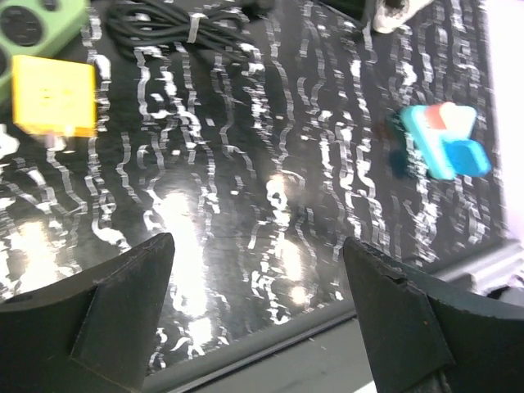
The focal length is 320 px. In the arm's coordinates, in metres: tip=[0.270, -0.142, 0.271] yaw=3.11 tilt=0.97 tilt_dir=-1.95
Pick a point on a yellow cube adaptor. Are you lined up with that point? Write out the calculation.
Yellow cube adaptor: at (53, 90)
Where the gripper would land if it went straight down: (163, 217)
Error right in the image: about -0.109 m
Error up in the image: about 0.117 m
Image right, in the arm's axes = (cos(yaw), sin(yaw)) = (cos(3.11), sin(3.11)) = (-1.000, 0.032)
Image up, in the arm's axes = (-sin(yaw), cos(yaw)) = (-0.032, -1.000)
Move = error right * image right + error up * image up = -0.109 * (-1.000, 0.032) + 0.117 * (-0.032, -1.000) = (0.105, -0.120) m
New position = tip + move = (0.270, -0.142) + (0.105, -0.120) = (0.375, -0.262) m
Distance to move = sqrt(0.105^2 + (-0.120)^2) = 0.159 m
Lined up (within 0.02 m)? 0.159 >= 0.02, so no
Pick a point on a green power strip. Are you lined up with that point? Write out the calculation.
Green power strip: at (37, 28)
Where the gripper would land if it went straight down: (163, 217)
Error right in the image: about -0.126 m
Error up in the image: about 0.182 m
Image right, in the arm's axes = (cos(yaw), sin(yaw)) = (cos(3.11), sin(3.11)) = (-1.000, 0.032)
Image up, in the arm's axes = (-sin(yaw), cos(yaw)) = (-0.032, -1.000)
Move = error right * image right + error up * image up = -0.126 * (-1.000, 0.032) + 0.182 * (-0.032, -1.000) = (0.120, -0.186) m
New position = tip + move = (0.270, -0.142) + (0.120, -0.186) = (0.390, -0.328) m
Distance to move = sqrt(0.120^2 + (-0.186)^2) = 0.221 m
Lined up (within 0.02 m)? 0.221 >= 0.02, so no
